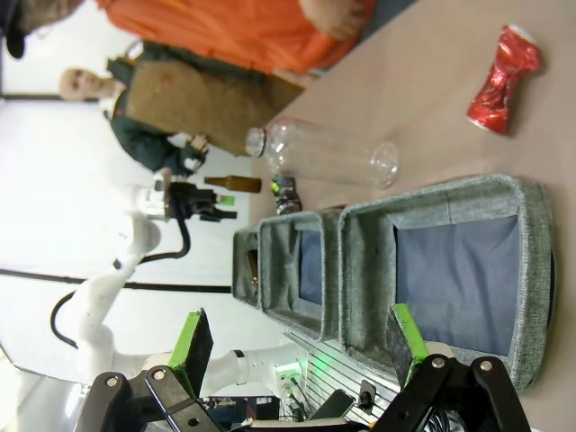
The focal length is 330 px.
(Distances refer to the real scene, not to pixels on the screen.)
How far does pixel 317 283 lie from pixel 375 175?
28.5 cm

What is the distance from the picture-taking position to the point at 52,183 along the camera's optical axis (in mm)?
1306

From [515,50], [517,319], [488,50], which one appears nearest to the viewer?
[517,319]

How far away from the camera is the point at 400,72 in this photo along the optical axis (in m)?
0.486

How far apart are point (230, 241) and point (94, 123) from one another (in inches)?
35.97

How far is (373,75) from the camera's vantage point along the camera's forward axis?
55.5 cm

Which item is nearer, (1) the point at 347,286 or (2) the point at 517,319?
(2) the point at 517,319

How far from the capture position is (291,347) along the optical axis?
1.044 metres

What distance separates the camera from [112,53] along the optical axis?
1.392 meters

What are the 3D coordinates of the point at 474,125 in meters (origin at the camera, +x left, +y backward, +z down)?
(-0.233, -0.355, -0.122)

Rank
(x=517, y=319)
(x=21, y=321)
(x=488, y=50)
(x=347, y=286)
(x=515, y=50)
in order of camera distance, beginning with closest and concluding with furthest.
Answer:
(x=517, y=319) < (x=515, y=50) < (x=488, y=50) < (x=347, y=286) < (x=21, y=321)

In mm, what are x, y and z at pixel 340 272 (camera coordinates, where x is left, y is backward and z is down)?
(-75, -467, 72)

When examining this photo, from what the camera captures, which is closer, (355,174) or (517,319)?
(517,319)

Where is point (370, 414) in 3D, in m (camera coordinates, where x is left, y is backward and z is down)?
(-0.196, -0.678, 0.459)

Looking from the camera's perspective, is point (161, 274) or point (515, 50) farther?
point (161, 274)

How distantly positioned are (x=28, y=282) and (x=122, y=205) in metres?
1.137

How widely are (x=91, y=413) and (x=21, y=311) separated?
6.163 feet

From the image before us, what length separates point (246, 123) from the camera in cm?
130.0

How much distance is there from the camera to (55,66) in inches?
50.84

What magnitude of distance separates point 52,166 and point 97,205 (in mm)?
328

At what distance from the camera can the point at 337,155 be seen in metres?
0.452

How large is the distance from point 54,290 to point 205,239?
850mm

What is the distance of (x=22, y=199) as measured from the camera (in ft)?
4.102
